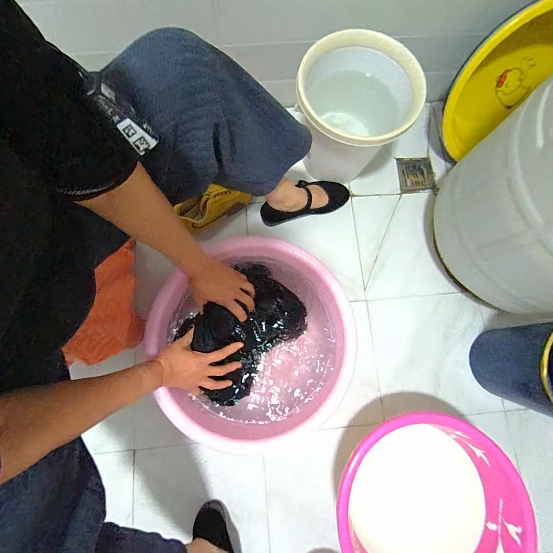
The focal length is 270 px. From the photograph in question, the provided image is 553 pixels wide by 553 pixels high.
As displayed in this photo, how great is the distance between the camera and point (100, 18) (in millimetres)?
525

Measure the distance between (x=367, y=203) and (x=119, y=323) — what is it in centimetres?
69.2

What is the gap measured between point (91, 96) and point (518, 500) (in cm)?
87.9

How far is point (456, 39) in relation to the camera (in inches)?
25.37

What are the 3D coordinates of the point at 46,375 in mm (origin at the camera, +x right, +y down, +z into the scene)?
(-299, 130, 358)

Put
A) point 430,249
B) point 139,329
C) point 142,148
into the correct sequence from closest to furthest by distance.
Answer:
1. point 142,148
2. point 139,329
3. point 430,249

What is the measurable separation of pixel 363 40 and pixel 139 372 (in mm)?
779

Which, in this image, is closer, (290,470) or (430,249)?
(290,470)

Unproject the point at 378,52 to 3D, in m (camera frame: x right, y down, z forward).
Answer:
(0.218, -0.477, 0.587)

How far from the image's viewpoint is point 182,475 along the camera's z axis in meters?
0.635

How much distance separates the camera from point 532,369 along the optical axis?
1.806 ft

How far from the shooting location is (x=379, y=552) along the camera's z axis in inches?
23.10

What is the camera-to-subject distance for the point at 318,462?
25.16 inches

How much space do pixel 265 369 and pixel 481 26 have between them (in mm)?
901

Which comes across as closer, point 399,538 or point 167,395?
point 167,395

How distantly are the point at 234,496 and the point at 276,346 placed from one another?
0.359 meters

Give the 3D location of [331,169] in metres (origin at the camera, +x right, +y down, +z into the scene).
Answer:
(0.144, -0.280, 0.718)

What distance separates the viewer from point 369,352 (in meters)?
0.695

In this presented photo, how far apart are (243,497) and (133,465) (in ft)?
0.865

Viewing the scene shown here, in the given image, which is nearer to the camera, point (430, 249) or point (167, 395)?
point (167, 395)

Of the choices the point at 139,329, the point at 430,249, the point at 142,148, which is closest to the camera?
the point at 142,148

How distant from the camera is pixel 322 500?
0.619 metres

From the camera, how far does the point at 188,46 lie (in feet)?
1.000
